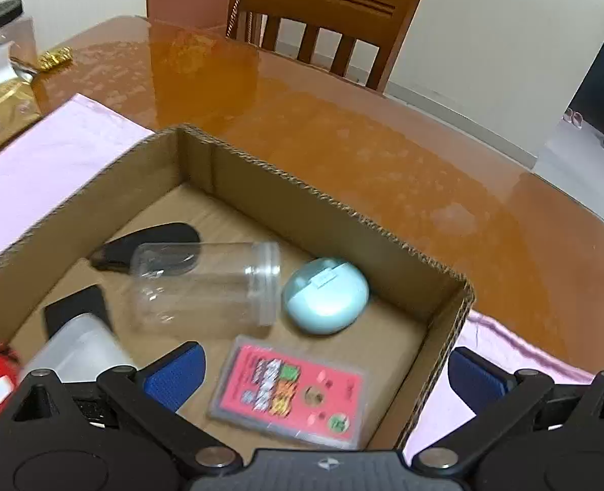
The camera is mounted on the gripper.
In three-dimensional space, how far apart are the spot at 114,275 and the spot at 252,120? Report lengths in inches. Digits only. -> 9.3
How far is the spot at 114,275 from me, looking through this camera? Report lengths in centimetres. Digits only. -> 25.2
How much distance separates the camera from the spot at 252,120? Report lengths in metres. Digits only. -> 0.404
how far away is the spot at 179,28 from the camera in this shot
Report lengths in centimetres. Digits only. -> 55.7
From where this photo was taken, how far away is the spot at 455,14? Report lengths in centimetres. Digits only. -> 145.8
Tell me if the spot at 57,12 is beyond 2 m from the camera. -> No.
